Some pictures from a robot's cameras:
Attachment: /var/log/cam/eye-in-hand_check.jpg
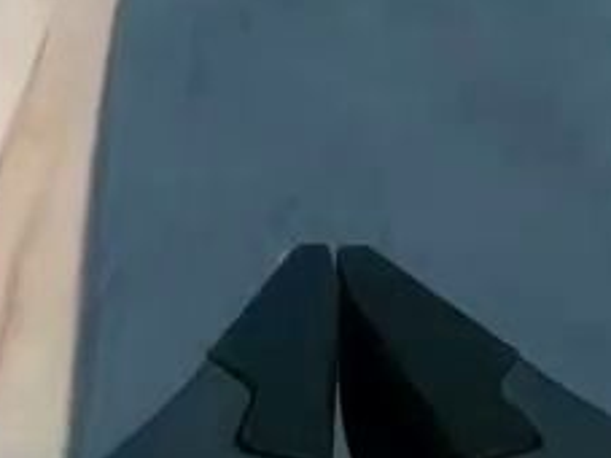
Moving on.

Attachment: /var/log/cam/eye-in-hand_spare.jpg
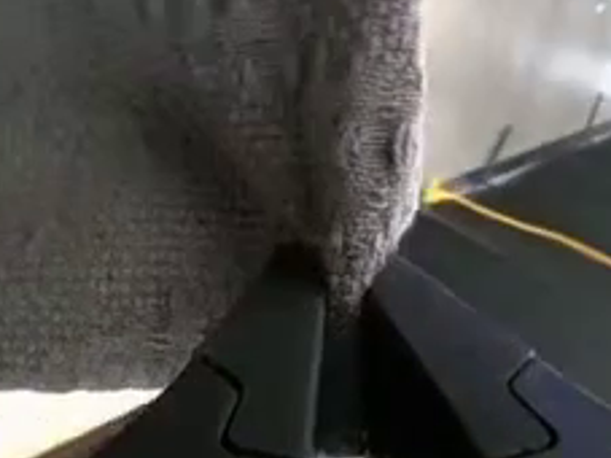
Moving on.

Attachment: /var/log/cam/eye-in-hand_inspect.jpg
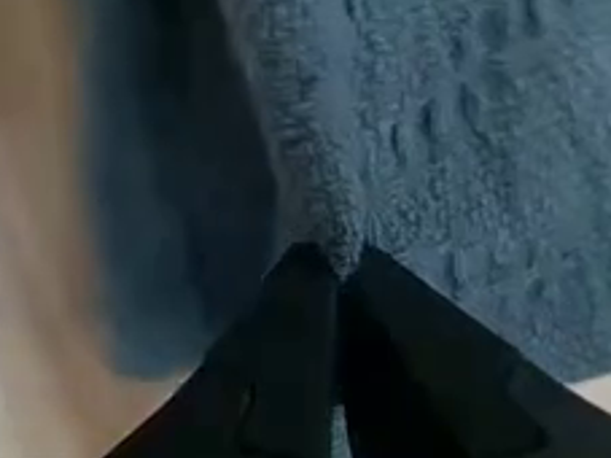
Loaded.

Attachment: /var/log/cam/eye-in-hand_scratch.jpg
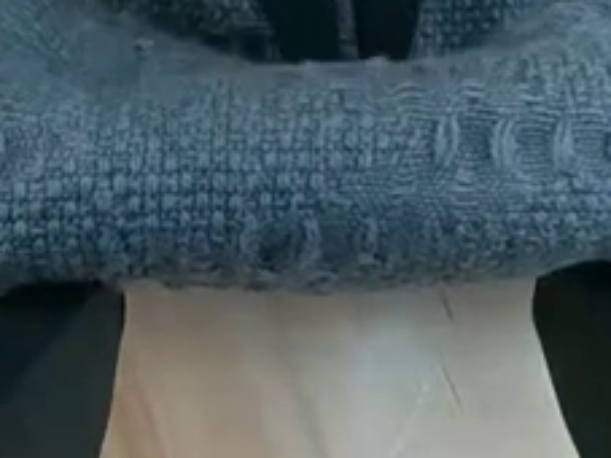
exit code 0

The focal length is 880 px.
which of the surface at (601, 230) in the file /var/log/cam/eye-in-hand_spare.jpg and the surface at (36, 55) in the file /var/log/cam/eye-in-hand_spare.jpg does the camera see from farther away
surface at (601, 230) in the file /var/log/cam/eye-in-hand_spare.jpg
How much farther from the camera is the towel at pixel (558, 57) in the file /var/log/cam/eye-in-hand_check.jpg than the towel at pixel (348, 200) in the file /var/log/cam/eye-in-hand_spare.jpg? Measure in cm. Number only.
11.4
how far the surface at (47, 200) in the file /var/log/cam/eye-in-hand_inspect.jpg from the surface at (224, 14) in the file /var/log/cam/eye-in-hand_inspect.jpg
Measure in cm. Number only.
3.5
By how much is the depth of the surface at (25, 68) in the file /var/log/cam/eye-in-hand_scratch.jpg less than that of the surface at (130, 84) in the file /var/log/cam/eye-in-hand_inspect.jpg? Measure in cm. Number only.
2.3
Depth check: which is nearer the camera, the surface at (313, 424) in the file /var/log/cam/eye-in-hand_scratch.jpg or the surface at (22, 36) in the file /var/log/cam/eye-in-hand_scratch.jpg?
surface at (22, 36) in the file /var/log/cam/eye-in-hand_scratch.jpg
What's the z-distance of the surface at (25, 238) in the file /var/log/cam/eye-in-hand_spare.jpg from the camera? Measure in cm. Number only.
11.1
